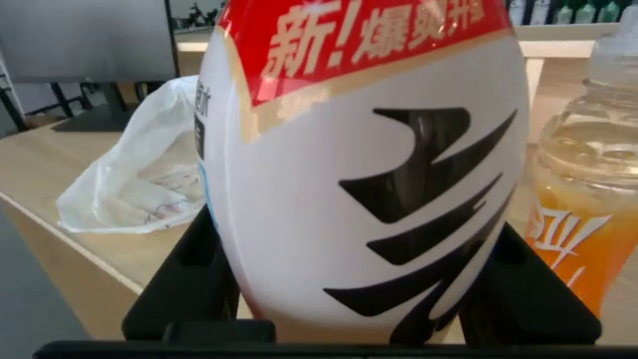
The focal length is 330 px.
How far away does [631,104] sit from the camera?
163 millimetres

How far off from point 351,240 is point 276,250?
0.015m

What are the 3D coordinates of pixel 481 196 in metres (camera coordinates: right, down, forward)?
(0.032, 0.003, 0.064)

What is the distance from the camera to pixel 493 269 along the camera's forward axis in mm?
77

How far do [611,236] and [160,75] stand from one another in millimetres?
847

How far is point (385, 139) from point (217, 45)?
3.7 cm

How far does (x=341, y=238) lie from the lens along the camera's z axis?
2.41 inches

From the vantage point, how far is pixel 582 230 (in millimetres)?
182

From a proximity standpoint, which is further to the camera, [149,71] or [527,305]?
[149,71]

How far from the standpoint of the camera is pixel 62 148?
2.529 ft

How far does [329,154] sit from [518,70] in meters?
0.039

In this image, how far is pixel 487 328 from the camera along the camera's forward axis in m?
0.076

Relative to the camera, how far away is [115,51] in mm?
797

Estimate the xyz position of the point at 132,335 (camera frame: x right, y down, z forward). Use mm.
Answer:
(-36, 30, 63)

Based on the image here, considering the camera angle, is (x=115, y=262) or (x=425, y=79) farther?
(x=115, y=262)

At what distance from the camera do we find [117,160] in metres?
0.516

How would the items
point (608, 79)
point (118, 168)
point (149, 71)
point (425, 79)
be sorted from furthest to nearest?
1. point (149, 71)
2. point (118, 168)
3. point (608, 79)
4. point (425, 79)

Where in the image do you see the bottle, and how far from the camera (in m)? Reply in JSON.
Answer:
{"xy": [370, 170], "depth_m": 0.057}
